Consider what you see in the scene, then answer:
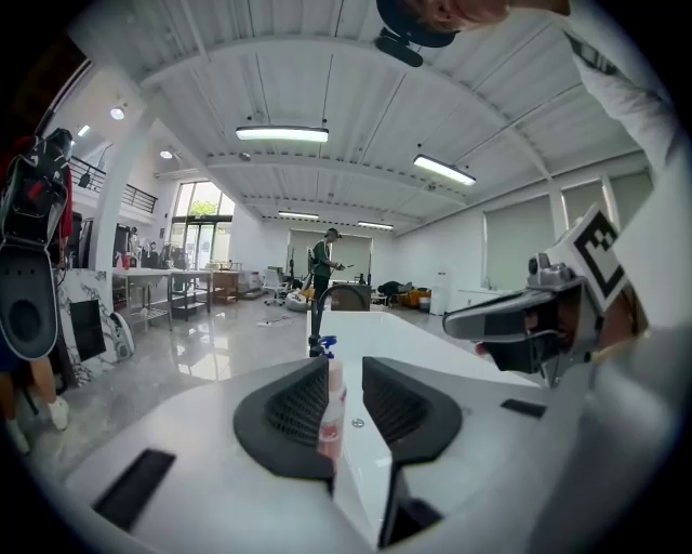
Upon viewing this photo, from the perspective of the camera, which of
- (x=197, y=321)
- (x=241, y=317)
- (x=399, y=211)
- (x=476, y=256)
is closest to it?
(x=197, y=321)

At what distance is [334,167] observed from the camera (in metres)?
2.727

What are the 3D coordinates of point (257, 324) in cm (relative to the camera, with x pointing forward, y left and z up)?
(260.5, 151.2, -80.1)

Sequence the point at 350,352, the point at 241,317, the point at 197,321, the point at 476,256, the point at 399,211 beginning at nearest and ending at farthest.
the point at 350,352 → the point at 197,321 → the point at 241,317 → the point at 476,256 → the point at 399,211

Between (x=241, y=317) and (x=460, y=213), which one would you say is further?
(x=460, y=213)

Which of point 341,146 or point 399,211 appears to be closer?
point 341,146

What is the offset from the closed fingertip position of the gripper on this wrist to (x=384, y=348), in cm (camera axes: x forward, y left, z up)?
(131.3, -35.5, -60.2)

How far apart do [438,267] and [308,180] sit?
443.3cm

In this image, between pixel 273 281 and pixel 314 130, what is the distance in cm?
340.5

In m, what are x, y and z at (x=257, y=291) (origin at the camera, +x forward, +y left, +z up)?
(5.562, 3.170, -0.495)

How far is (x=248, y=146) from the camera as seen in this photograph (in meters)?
2.191

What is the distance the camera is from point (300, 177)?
11.241 feet

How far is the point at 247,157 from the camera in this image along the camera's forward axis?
2.008 meters

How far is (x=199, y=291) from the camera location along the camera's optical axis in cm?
272.1

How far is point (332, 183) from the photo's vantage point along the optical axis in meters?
3.653

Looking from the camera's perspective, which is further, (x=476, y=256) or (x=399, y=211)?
(x=399, y=211)

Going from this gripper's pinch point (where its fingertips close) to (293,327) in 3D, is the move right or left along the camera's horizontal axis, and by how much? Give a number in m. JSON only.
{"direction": "left", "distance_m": 0.897}

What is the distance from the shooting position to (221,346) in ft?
5.315

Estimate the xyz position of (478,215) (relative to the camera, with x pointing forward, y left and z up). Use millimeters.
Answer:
(3369, -3408, 1592)

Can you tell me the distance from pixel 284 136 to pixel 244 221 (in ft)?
15.468

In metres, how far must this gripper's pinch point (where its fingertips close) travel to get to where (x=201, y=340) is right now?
2.493

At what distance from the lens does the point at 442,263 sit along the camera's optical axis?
454.3cm

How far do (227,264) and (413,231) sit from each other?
696.1 cm

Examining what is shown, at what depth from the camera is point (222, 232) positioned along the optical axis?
201.88 inches

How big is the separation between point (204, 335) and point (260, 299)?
3.031 metres

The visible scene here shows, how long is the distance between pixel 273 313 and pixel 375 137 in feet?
12.643

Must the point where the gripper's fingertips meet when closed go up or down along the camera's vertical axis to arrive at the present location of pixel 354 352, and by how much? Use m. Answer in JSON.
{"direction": "down", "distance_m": 0.664}
